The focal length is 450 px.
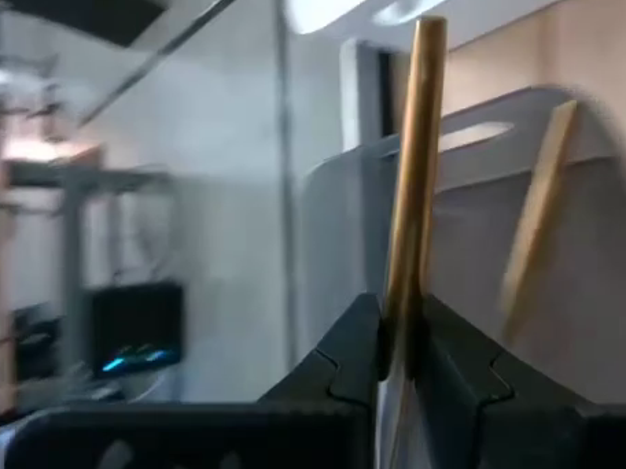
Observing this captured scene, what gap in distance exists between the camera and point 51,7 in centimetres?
292.7

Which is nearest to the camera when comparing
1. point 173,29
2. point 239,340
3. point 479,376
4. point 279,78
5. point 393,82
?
point 479,376

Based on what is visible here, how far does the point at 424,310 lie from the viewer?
9.2cm

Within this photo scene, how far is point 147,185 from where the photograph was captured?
3.001m

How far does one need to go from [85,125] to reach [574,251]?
4.778 m

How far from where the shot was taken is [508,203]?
8.21 inches

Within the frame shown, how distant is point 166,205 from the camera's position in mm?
2894

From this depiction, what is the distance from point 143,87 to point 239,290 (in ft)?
6.011

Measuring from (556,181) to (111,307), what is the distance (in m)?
2.567

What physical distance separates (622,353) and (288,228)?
1.730 meters

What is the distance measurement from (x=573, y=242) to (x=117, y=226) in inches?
134.39

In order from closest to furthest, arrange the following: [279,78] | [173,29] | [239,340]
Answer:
[279,78], [239,340], [173,29]

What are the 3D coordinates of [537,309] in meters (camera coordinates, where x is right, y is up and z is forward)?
(0.105, -0.035, 0.198)

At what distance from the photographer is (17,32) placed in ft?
14.571

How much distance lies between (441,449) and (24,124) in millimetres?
5281

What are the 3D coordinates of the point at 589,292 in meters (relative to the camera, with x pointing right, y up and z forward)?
(0.120, -0.025, 0.180)

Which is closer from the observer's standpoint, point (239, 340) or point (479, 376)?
point (479, 376)

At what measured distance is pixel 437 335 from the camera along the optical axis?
8.0 cm

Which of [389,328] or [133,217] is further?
[133,217]

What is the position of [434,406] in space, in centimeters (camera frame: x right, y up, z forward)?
(2.3, -3.3, 8.3)

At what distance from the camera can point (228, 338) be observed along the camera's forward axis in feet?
7.494

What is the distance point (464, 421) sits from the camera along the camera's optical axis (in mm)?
68

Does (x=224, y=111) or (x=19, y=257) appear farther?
(x=19, y=257)
